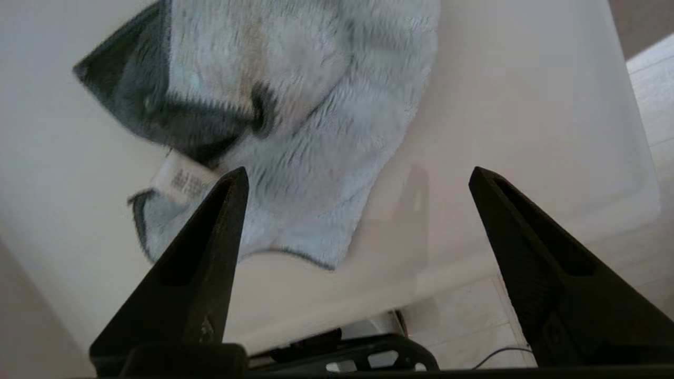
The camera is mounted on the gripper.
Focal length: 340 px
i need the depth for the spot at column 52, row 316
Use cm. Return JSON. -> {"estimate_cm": 24.5}
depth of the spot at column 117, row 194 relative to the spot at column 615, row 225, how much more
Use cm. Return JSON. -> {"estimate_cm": 4.5}
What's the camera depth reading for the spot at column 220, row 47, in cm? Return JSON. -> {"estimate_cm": 15.3}
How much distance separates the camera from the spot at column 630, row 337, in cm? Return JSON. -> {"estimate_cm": 6.2}
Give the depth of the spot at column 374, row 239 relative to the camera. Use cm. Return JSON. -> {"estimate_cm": 19.8}
